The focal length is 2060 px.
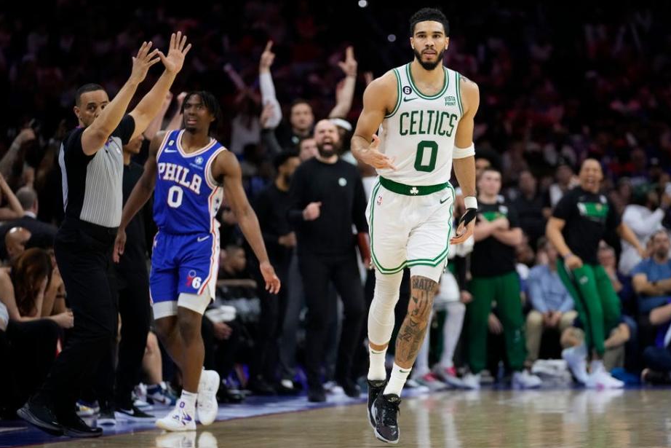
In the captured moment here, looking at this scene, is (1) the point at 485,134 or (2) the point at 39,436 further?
(1) the point at 485,134

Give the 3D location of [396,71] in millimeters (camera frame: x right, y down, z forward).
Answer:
(340, -845, 11382)

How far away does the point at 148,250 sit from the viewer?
608 inches

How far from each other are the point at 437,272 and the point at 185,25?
53.8ft

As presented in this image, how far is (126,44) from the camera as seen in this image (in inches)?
1017

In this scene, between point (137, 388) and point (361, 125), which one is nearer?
point (361, 125)

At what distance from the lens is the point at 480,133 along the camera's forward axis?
92.9 ft

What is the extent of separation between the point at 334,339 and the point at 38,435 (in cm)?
719

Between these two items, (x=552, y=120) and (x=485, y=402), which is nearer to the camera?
(x=485, y=402)

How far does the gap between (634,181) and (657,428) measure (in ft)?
48.1

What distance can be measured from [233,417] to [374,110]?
3.39 meters

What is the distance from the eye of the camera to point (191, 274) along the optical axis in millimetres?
11996

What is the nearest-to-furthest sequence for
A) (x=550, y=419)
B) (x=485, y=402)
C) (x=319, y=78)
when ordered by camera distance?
(x=550, y=419)
(x=485, y=402)
(x=319, y=78)

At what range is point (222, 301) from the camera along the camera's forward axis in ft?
58.5

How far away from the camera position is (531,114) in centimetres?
2937

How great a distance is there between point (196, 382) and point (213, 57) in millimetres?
14471

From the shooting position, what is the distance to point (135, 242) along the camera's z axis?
13632 millimetres

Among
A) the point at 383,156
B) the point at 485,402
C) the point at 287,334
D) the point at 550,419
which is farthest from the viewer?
the point at 287,334

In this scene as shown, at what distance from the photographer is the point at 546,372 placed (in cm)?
2066

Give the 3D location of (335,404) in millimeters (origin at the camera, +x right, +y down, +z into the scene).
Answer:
(-3, 1383, 15781)

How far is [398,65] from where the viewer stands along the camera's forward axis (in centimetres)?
3010

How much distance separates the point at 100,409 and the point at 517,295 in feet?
23.3

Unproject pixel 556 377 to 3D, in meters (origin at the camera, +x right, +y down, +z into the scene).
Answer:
(2.22, 1.54, 20.66)
